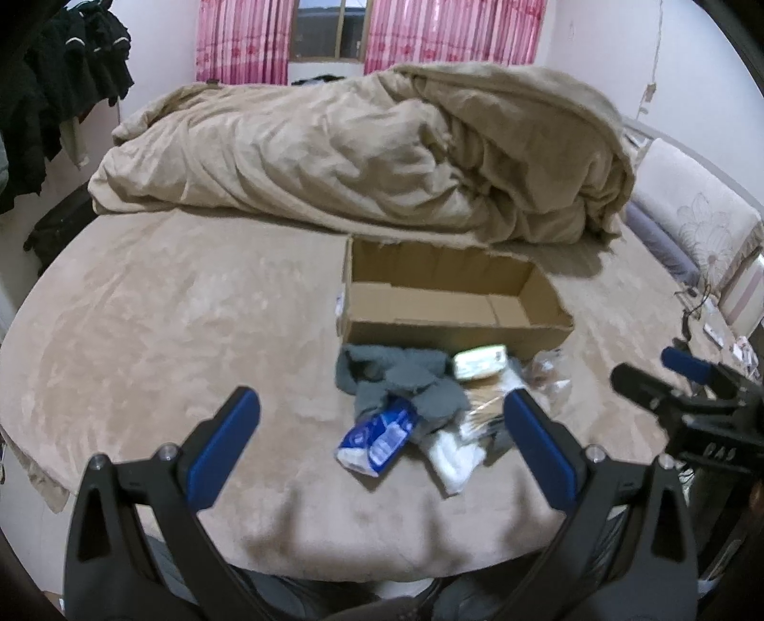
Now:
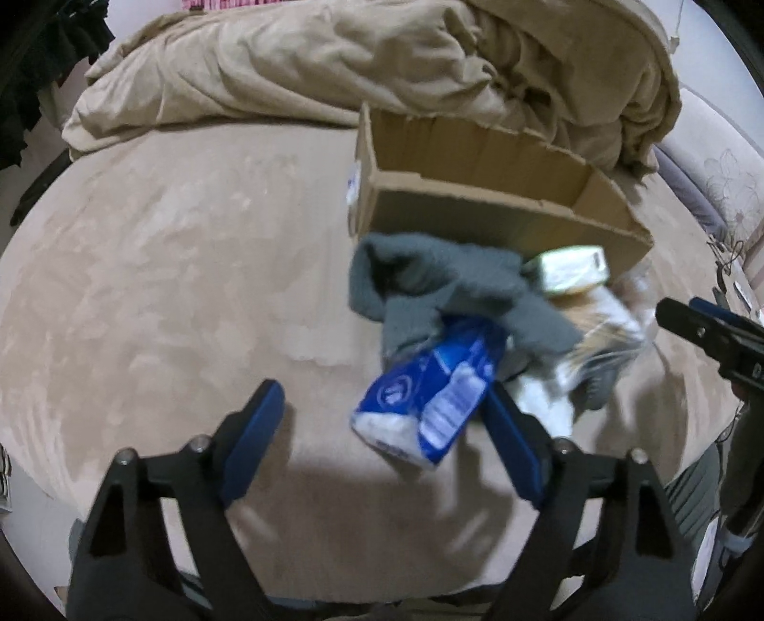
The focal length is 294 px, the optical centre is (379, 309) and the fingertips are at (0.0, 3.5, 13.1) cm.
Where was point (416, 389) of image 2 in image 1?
[369, 435]
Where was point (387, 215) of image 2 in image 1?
[358, 332]
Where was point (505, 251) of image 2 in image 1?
[436, 351]
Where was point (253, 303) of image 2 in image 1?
[275, 380]
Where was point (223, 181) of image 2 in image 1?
[244, 280]
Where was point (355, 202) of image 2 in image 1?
[341, 316]
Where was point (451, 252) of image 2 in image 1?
[395, 357]
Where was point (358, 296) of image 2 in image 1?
[340, 380]
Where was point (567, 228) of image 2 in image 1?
[483, 332]
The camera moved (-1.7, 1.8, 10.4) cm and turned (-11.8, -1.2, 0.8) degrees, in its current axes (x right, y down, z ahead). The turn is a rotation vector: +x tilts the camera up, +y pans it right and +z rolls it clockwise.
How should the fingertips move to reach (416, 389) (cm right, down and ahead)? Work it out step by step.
Match in image 1: (369, 435)
Lens distortion: too large to triangulate
Estimated depth ≈ 11.2 cm
Right of the camera ≈ 1.4 cm
Down from the camera ≈ 3.2 cm
From the fingertips = (right, down, depth) - fingertips = (1.4, 3.2, 11.2) - (0.0, 3.5, 13.1) = (1.4, -0.3, -1.9) cm
If I closed now, would that point be between the fingertips? yes
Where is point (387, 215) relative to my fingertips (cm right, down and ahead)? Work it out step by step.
Match in image 1: (358, 332)
Lens distortion: too large to triangulate
Estimated depth ≈ 14.4 cm
Right of the camera ≈ 0.4 cm
Down from the camera ≈ -4.8 cm
From the fingertips = (right, down, depth) - fingertips = (0.4, -4.8, 14.4) - (0.0, 3.5, 13.1) = (0.4, -8.3, 1.3) cm
If I closed now, would that point be between the fingertips? no
